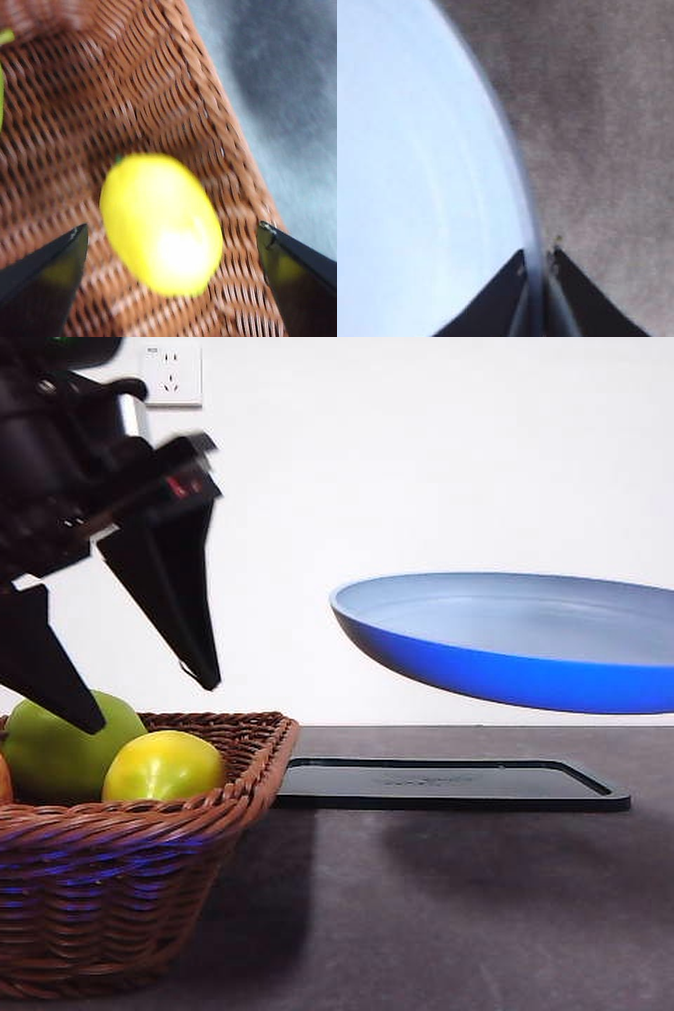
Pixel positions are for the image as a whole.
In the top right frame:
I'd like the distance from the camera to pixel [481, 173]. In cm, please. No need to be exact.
Somewhere near 15cm.
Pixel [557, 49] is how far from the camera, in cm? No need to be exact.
Approximately 26cm.
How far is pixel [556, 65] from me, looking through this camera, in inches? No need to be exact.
10in or so.
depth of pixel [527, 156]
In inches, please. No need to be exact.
The depth is 11in.
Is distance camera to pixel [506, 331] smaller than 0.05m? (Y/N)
N.
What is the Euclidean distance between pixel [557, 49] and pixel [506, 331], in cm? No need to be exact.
Approximately 19cm.
